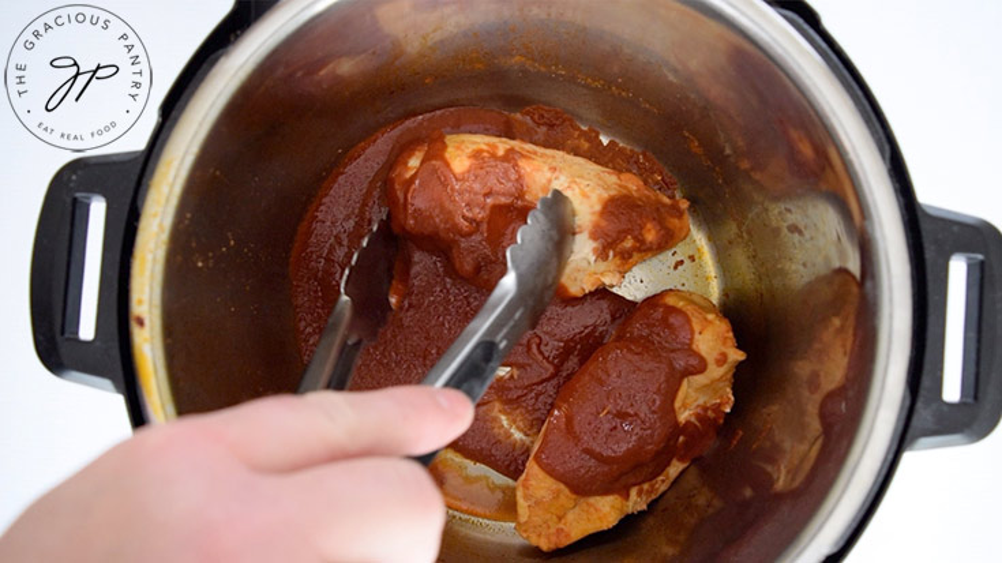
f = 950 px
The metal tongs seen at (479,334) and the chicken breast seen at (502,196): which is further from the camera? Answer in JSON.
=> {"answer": "chicken breast"}
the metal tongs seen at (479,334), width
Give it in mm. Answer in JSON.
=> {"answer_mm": 87}
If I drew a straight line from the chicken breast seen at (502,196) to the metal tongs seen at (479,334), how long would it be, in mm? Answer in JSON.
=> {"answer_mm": 84}
